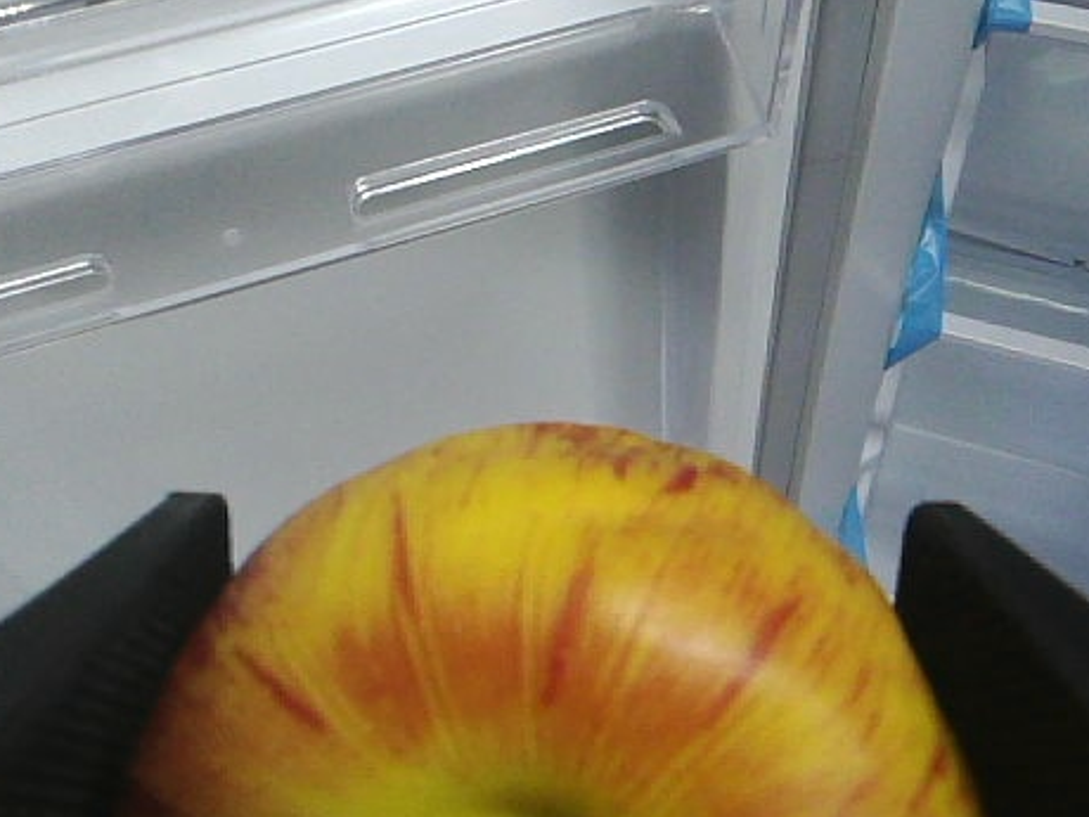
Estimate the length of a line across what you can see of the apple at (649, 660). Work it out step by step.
Real span ≈ 6.0 cm
Edge pixels: (183, 660), (914, 660)
Apparent span = 914 - 183 = 731 px
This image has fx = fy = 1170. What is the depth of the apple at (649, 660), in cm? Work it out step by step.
Depth = focal length · real span / apparent span = 1170 · 6.0 / 731 = 9.6 cm
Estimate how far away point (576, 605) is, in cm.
8.9
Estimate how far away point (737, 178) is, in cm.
38.6
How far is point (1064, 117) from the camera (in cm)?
97.8
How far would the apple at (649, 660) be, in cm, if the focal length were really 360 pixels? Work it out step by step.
Depth = focal length · real span / apparent span = 360 · 6.0 / 731 = 3.0 cm
